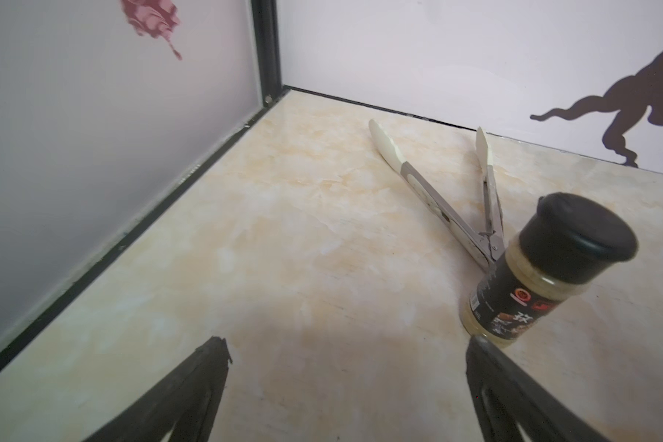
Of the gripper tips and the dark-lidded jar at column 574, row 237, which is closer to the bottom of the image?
the gripper tips
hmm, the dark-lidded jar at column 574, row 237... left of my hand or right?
right
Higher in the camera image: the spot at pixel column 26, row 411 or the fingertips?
the fingertips
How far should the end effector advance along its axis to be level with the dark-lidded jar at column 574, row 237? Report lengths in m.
0.033 m
